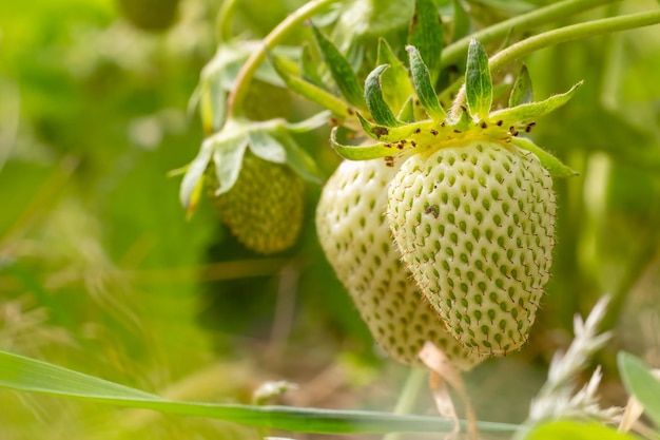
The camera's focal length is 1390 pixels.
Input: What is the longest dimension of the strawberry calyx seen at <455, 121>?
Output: 3.3 centimeters
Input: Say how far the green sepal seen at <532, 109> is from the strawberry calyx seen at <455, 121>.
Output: 1.1 centimeters
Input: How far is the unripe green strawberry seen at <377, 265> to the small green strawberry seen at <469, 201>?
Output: 3.4 centimeters
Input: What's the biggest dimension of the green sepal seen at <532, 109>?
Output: 1.3 centimeters
